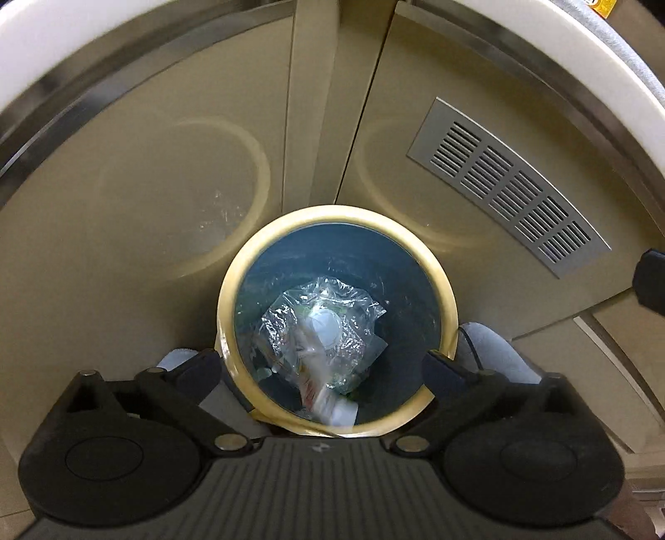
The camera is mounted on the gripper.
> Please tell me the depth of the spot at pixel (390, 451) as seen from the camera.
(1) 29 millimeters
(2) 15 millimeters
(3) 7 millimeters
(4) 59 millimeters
4
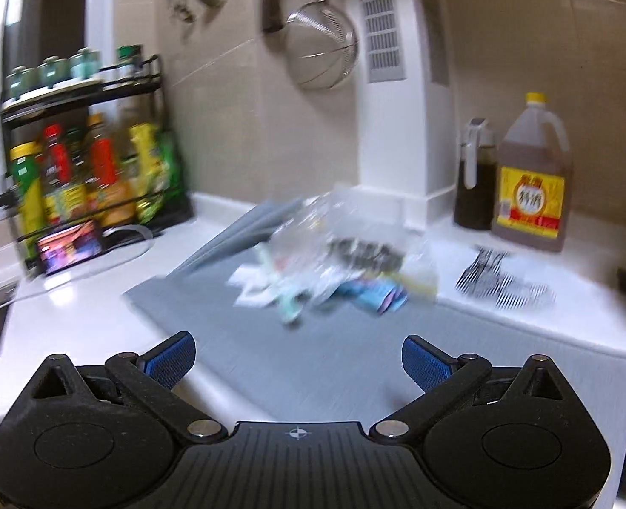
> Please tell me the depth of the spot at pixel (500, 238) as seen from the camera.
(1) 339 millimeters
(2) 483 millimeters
2
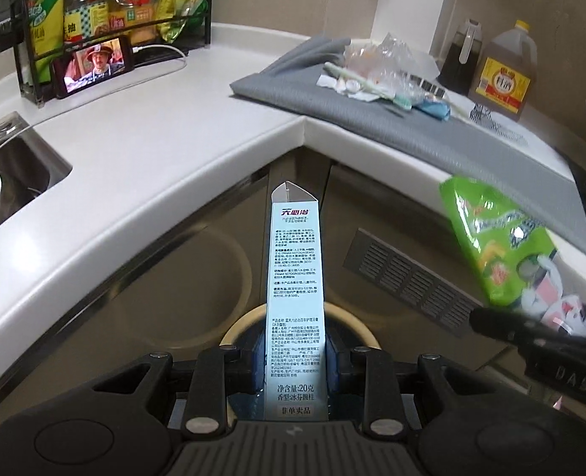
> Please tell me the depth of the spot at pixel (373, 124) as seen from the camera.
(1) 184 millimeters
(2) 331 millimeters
2
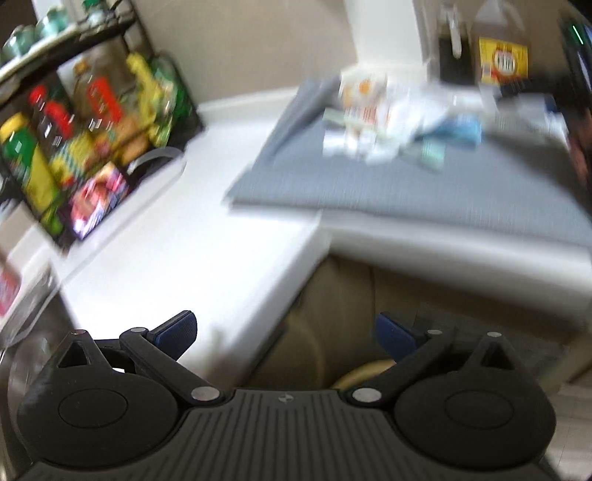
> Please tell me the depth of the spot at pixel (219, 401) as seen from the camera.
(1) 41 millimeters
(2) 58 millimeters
2
